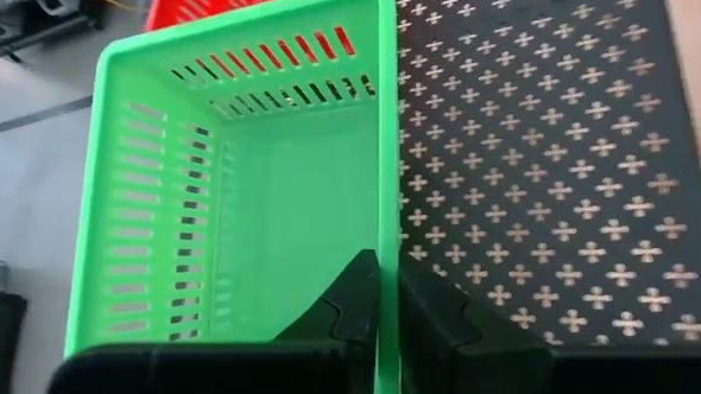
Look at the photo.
Nearer to camera: the spot at pixel (385, 141), or the spot at pixel (191, 157)?

spot at pixel (385, 141)

Checking: how far is the spot at pixel (385, 141) from the spot at pixel (357, 143), in inches?

2.6

What distance separates the spot at pixel (51, 272) from the spot at pixel (191, 157), in inches?

83.7

Please report the distance between the lens and the spot at pixel (266, 76). Report lengths in inches.

6.4

